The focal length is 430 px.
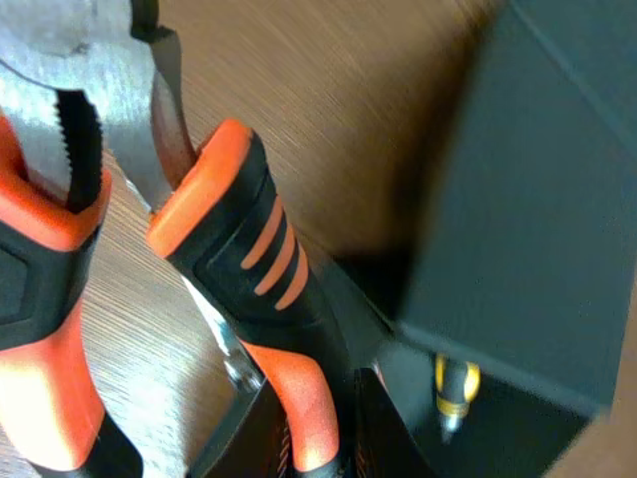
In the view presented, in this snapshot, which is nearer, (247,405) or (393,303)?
(393,303)

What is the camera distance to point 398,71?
224 mm

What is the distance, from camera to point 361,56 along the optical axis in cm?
21.5

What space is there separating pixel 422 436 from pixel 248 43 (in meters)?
0.32

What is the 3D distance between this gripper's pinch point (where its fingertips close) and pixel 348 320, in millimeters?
129

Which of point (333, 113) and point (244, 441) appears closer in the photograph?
point (244, 441)

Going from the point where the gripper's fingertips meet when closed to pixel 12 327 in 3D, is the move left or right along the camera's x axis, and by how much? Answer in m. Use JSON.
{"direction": "left", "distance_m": 0.045}

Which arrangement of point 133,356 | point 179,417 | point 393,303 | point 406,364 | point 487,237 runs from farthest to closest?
point 406,364 → point 179,417 → point 133,356 → point 487,237 → point 393,303

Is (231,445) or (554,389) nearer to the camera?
(231,445)

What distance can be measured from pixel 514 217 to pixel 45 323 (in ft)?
0.71

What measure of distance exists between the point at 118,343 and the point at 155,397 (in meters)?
0.04

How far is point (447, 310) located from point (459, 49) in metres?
0.14

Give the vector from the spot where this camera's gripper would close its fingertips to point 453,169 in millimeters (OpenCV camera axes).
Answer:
(63, -66, 106)

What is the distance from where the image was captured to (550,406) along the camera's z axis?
30.6cm

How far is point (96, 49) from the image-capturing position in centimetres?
5.1

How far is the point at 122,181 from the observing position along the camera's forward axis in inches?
7.98

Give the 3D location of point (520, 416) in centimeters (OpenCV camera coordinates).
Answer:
(15.3, 13.4, 32.0)

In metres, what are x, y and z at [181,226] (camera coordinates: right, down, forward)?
(-0.018, -0.002, 0.055)

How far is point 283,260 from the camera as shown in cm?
6.1

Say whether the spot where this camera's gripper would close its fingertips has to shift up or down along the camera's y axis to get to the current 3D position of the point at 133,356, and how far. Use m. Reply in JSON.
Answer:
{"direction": "down", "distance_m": 0.032}

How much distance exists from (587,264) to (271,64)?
0.22 metres

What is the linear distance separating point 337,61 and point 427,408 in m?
0.27

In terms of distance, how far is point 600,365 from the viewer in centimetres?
26.9

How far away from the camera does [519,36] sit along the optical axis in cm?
23.2

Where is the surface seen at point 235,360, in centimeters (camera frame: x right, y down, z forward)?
(-5.0, 7.3, 26.1)

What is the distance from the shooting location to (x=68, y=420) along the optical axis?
7.0 cm

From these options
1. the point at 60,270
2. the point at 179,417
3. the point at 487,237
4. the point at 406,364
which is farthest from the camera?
the point at 406,364
